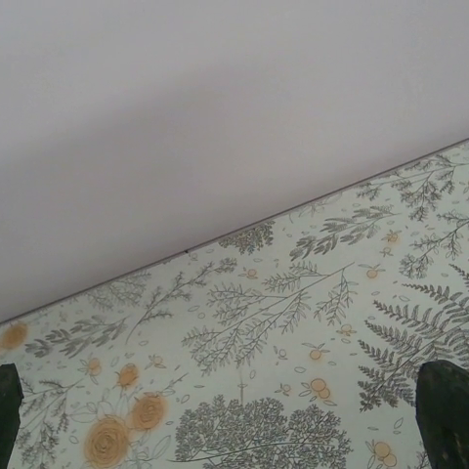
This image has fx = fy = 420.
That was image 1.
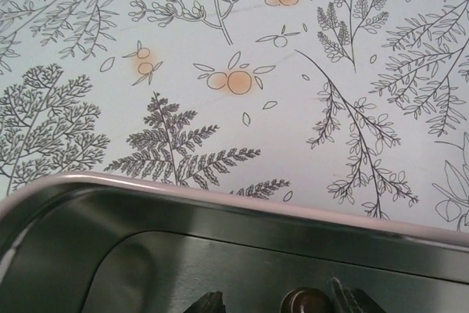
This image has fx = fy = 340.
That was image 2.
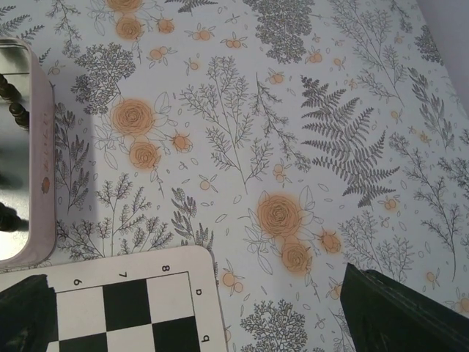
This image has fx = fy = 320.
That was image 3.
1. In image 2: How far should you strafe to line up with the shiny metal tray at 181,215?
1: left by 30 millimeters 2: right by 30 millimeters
1
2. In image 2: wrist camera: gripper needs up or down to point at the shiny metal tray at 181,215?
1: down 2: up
2
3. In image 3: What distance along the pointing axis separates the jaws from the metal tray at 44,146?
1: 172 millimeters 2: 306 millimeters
1
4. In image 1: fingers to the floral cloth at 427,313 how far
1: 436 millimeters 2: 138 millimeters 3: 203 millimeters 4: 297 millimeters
4
